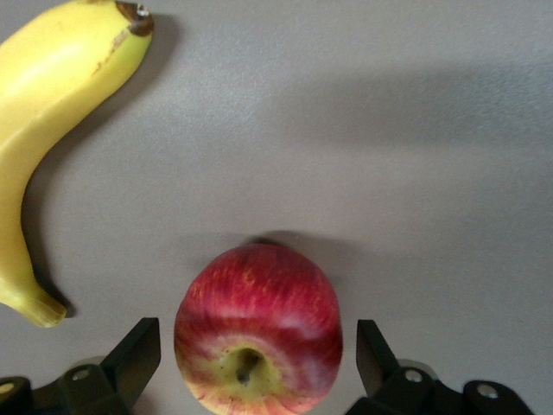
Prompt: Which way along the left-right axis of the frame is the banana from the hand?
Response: left

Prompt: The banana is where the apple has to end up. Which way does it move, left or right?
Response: left

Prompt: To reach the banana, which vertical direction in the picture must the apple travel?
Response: up

